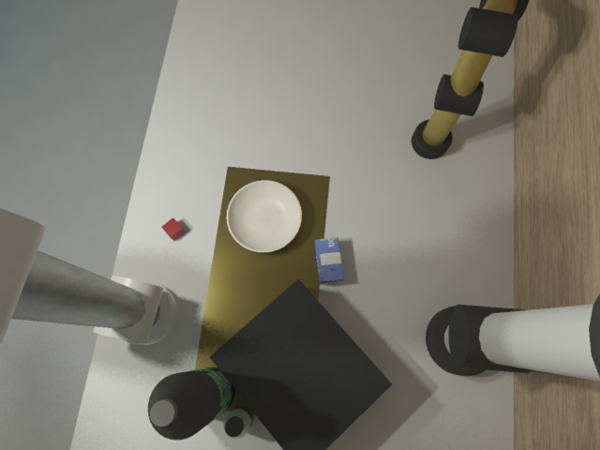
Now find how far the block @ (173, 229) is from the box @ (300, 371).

~14.8 inches

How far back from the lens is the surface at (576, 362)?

~17.4 inches

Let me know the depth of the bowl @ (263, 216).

~37.1 inches

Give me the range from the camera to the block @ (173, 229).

~35.8 inches

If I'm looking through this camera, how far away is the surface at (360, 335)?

~34.6 inches

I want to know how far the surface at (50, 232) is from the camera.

~64.1 inches

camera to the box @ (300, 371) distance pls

~30.4 inches

